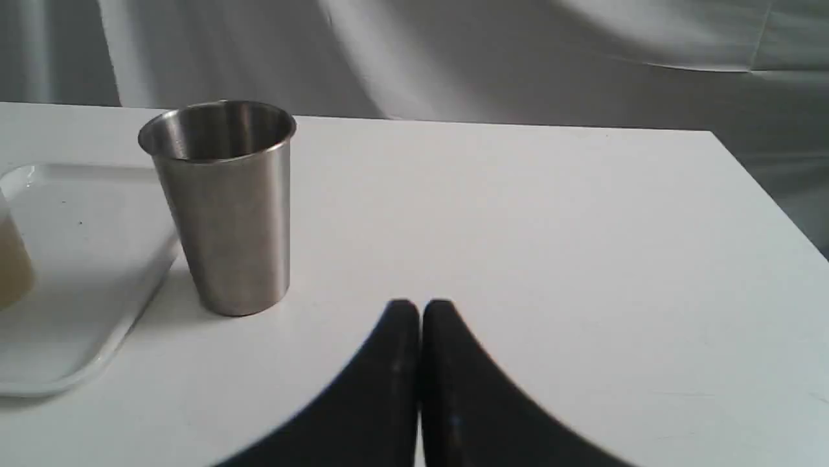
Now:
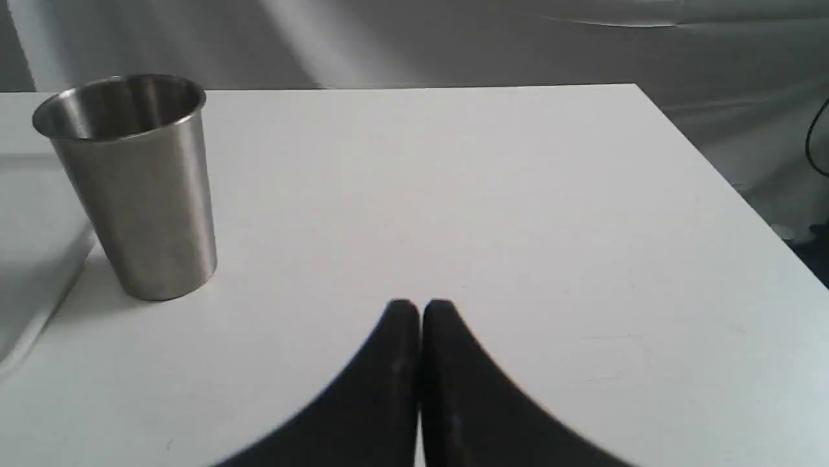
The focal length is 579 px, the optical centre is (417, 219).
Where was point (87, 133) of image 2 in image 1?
[183, 154]
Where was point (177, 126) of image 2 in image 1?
[269, 152]
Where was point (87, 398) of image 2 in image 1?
[164, 407]
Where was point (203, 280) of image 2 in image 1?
[276, 299]
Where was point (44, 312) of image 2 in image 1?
[128, 320]
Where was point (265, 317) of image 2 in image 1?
[333, 342]
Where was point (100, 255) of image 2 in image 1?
[182, 269]
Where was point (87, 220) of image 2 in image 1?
[173, 234]
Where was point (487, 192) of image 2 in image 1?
[554, 232]
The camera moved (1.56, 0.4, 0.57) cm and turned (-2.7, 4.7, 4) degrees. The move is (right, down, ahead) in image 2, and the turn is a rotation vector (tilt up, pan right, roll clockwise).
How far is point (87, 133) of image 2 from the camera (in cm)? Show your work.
In image 1: (183, 154)
Lens distortion: small
Corrected for the turn = (183, 154) rotated by (2.7, -4.7, -4) degrees = (119, 142)
Shift in x = 119 - 87 = 32 px
Pixels from centre = 119 - 417 = -298 px
Depth = (focal length * move right - pixels from centre * move ahead) / shift = (579 * 1.56 - (-298) * 0.57) / 32 = (903.24 - (-169.86)) / 32 = 1073.1 / 32 = 33.5 cm
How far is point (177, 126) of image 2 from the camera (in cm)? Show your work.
In image 1: (269, 152)
Lens distortion: small
Corrected for the turn = (269, 152) rotated by (2.7, -4.7, -4) degrees = (211, 135)
Shift in x = 211 - 177 = 34 px
Pixels from centre = 211 - 417 = -206 px
Depth = (focal length * move right - pixels from centre * move ahead) / shift = (579 * 1.56 - (-206) * 0.57) / 34 = (903.24 - (-117.42)) / 34 = 1020.66 / 34 = 30.0 cm
